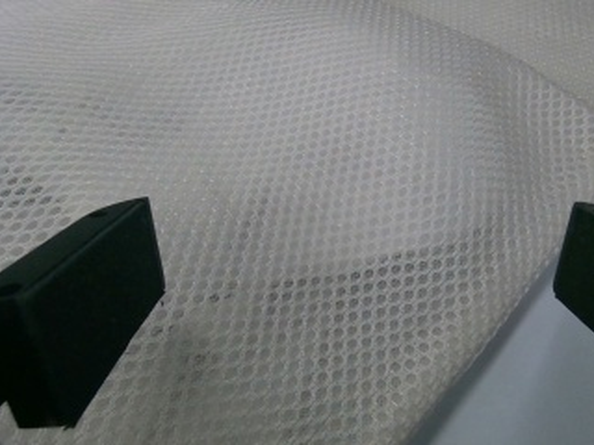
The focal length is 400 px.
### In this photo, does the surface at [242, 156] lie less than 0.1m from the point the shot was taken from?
no

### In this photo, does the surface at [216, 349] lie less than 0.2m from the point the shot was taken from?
yes

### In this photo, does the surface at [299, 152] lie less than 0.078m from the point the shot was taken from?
no

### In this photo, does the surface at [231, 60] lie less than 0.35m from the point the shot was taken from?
yes

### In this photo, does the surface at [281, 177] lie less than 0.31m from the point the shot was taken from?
yes

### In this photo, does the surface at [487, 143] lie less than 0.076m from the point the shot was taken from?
no

